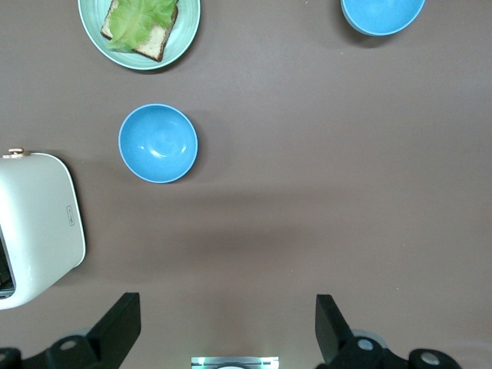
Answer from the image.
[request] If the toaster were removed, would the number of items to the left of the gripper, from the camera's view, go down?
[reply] Yes
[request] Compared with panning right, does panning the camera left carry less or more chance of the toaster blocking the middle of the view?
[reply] More
